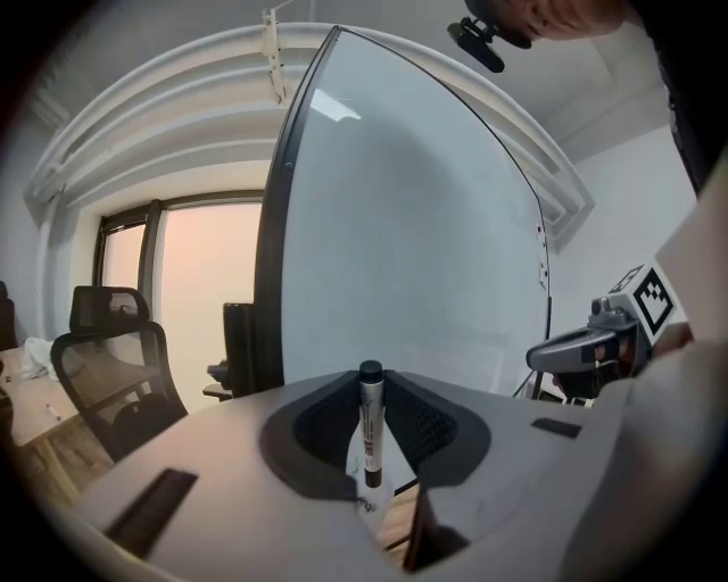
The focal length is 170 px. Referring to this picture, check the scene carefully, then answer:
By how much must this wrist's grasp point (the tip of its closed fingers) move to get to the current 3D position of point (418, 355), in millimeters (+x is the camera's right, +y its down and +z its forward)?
(51, 23, 77)

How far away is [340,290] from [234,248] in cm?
115.2

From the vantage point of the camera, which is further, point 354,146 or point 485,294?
point 485,294

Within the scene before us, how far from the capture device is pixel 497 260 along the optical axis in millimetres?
296

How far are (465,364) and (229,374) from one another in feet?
0.973

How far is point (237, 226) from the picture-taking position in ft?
3.006

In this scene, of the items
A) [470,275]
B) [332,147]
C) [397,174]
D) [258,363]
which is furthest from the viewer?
[470,275]

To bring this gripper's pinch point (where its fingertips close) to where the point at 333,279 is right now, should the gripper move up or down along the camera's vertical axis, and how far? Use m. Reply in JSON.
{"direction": "up", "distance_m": 0.062}

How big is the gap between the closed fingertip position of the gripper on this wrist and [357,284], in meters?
0.073

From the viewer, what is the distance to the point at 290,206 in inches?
4.89

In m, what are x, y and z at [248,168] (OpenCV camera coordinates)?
(-0.639, -0.651, 0.702)

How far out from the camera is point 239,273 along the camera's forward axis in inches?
36.46

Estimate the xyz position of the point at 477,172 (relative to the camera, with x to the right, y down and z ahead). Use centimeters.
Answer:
(22.8, -24.4, 28.0)

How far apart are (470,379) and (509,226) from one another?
377 millimetres

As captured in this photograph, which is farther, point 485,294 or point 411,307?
point 485,294

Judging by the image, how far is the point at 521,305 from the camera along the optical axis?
38.5 cm

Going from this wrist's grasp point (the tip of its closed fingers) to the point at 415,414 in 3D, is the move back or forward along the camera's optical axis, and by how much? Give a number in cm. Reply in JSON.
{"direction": "back", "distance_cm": 3.6}

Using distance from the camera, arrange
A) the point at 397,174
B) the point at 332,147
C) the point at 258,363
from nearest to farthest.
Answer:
1. the point at 258,363
2. the point at 332,147
3. the point at 397,174

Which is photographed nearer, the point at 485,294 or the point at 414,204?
the point at 414,204

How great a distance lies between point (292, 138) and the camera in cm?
12.0

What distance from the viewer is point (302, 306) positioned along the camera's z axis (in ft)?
0.425

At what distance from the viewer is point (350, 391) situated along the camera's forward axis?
0.314ft

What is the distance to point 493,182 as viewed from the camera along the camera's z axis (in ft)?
1.052

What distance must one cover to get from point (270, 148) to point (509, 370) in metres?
1.337

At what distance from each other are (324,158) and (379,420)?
0.227 m

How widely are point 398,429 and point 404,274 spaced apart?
0.137 meters

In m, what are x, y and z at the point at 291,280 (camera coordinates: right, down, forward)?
(-0.058, -0.007, 0.126)
